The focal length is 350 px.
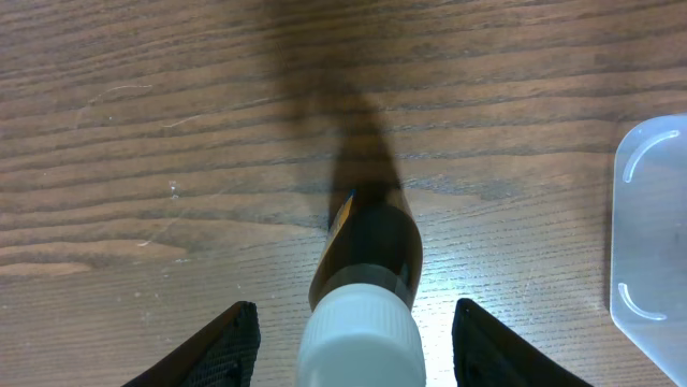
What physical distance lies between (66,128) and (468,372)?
219 mm

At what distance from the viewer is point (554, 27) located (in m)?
0.158

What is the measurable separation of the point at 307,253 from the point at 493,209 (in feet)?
0.330

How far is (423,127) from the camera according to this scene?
0.172 metres

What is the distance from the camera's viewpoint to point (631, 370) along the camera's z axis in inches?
7.68

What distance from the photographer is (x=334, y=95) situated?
17.1cm

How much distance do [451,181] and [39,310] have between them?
256 millimetres

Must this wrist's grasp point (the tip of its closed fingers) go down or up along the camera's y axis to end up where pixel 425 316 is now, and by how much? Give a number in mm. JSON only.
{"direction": "down", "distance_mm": 35}

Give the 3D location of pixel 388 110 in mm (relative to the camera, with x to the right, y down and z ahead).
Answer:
(21, -41, 171)

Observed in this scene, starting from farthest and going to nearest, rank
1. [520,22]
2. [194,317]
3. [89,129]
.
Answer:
1. [194,317]
2. [89,129]
3. [520,22]

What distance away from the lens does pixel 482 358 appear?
0.074 m

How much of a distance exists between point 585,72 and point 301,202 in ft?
0.494

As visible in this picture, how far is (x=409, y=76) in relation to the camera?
16.7cm

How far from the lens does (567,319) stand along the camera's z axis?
0.625ft

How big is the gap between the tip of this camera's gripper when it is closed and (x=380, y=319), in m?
0.020

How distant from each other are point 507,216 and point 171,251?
0.604 feet

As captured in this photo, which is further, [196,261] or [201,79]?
[196,261]

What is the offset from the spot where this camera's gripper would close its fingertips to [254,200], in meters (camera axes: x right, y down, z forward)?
(-0.048, -0.030, 0.091)

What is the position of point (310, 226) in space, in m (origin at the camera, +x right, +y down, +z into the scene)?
(-0.019, 0.017, 0.188)

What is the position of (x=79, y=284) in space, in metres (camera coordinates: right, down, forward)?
(-0.159, 0.054, 0.206)

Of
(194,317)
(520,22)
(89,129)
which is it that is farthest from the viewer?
(194,317)

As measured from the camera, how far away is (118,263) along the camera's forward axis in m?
0.201

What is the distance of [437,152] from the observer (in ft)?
0.571

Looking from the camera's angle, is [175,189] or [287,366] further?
[287,366]

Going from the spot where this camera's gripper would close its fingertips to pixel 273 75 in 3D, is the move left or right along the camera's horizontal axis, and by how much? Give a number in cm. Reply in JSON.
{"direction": "left", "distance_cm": 3.5}

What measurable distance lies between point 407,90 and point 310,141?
5.4cm
